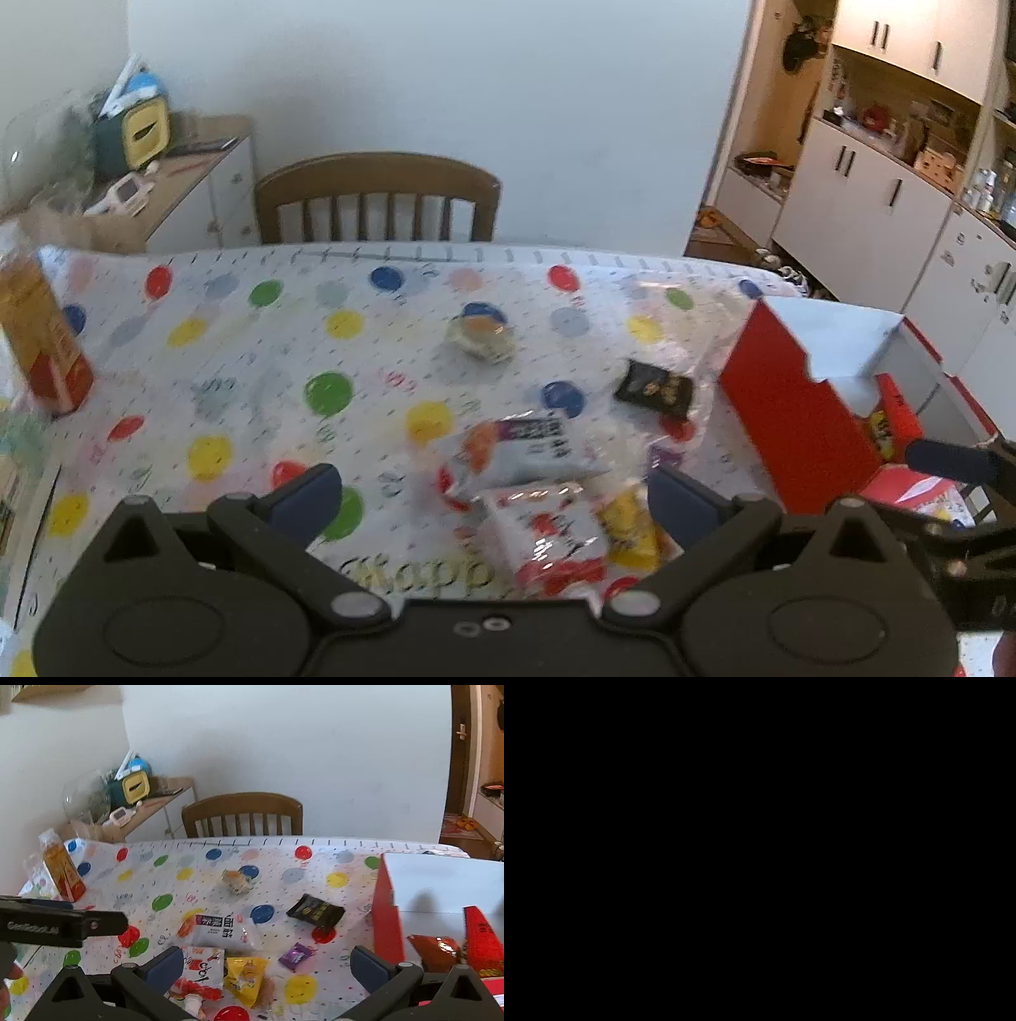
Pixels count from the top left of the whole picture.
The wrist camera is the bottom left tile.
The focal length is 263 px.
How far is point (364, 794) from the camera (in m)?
1.13
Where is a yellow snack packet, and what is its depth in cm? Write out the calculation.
Position in the image: (244, 980)
Opposite edges: (225, 976), (263, 985)
Size in the image = √((263 − 225)² + (985 − 976)²) = 39 px
Physical size ≈ 4.8 cm
Depth = focal length × physical size / size in the image = 263 × 4.8 / 39 = 32.4 cm
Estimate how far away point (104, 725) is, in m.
0.91
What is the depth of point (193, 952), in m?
0.33
